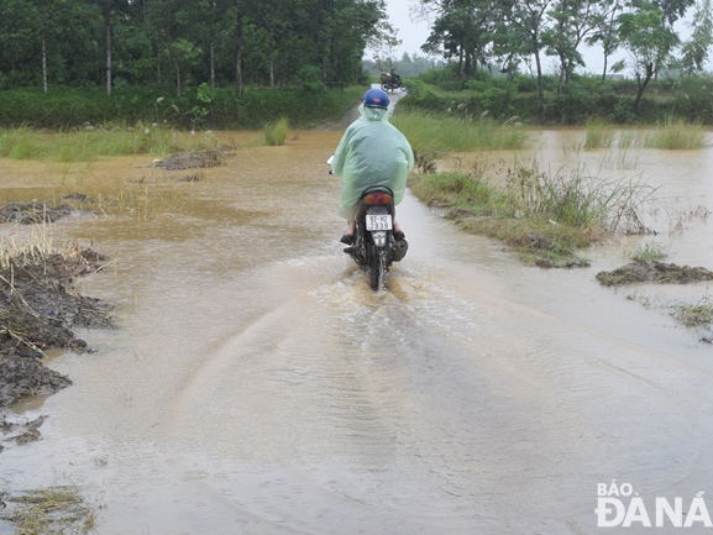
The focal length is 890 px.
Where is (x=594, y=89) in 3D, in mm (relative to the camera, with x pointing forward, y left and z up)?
(47929, -12843, 9582)

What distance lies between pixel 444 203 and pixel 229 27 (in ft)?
100.0

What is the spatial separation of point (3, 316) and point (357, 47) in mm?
44315

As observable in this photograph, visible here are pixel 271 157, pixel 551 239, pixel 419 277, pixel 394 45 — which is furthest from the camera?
pixel 394 45

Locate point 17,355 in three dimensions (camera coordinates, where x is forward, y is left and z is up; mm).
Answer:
(5622, 2120, -550)

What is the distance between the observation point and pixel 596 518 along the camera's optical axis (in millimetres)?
3694

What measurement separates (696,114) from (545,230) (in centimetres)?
3626

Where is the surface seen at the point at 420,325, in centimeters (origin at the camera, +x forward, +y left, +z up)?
(653, -47, -43)

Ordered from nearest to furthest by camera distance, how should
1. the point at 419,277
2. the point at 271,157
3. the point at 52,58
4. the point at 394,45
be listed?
1. the point at 419,277
2. the point at 271,157
3. the point at 52,58
4. the point at 394,45

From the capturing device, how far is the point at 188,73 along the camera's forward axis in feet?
140

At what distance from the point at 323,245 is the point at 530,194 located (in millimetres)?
2942

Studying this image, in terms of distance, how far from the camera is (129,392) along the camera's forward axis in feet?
17.1

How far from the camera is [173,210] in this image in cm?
1246

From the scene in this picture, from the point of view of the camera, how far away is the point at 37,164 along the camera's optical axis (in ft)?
62.2

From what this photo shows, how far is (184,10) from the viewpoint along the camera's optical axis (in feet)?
125

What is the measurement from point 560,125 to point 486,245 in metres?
36.4

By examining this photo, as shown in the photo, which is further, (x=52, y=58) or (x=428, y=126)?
(x=52, y=58)

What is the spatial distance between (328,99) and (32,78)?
13.5 meters

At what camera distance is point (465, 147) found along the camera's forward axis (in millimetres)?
21421

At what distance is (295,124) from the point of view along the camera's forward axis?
3963cm

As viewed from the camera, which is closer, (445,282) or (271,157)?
(445,282)

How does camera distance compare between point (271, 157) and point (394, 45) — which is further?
point (394, 45)

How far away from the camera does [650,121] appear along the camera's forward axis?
4384 centimetres
